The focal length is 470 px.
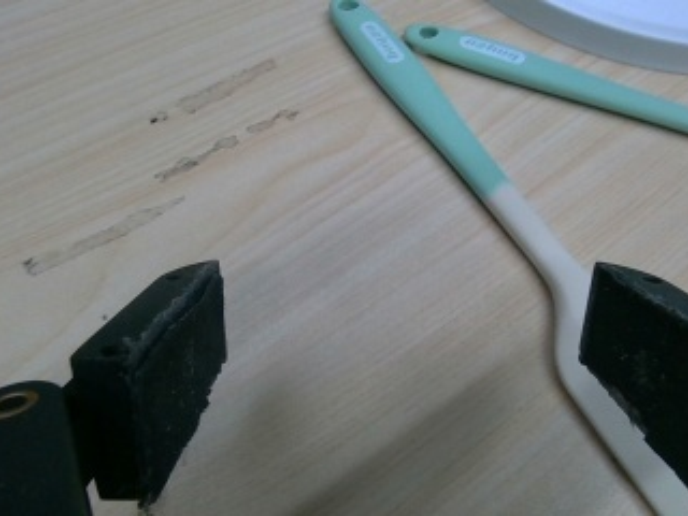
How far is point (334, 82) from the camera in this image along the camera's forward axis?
17.1 centimetres

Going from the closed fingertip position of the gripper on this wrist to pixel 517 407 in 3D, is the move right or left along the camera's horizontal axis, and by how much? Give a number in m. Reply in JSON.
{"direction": "right", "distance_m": 0.030}

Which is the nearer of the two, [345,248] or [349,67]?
[345,248]

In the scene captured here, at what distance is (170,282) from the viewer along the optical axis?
0.086 m

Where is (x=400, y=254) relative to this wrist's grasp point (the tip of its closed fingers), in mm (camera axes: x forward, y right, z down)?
(25, 3, -8)

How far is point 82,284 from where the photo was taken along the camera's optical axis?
13.5 cm

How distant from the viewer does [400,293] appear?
5.21 inches

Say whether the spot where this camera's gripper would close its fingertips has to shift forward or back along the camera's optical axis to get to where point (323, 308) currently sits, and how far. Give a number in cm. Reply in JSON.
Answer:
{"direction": "forward", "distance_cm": 1.8}

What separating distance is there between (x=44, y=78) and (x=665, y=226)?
0.722 ft

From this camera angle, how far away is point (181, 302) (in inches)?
3.12

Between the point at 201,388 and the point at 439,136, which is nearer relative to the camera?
the point at 201,388

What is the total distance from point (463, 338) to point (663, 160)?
98mm

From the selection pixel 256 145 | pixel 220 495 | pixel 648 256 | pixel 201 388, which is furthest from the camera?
pixel 256 145

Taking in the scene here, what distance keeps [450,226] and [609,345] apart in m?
0.066

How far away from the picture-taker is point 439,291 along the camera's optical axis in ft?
0.434

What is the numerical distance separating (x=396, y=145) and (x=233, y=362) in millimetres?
87

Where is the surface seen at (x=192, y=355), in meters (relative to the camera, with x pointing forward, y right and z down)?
(0.081, -0.026, 0.017)

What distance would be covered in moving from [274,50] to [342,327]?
0.114 m

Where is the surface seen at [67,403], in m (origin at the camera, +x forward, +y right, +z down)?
(0.064, -0.037, 0.020)

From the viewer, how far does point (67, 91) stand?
171 millimetres

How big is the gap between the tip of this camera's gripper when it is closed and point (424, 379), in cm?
2.6

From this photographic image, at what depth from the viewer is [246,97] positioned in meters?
0.168

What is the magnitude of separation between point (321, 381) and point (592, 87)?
138 mm

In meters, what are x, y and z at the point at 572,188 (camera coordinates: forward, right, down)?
(0.148, 0.075, -0.023)

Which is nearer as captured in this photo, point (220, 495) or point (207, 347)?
point (207, 347)

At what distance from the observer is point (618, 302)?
8.1cm

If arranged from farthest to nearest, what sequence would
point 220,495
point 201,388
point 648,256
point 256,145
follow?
point 256,145 → point 648,256 → point 220,495 → point 201,388
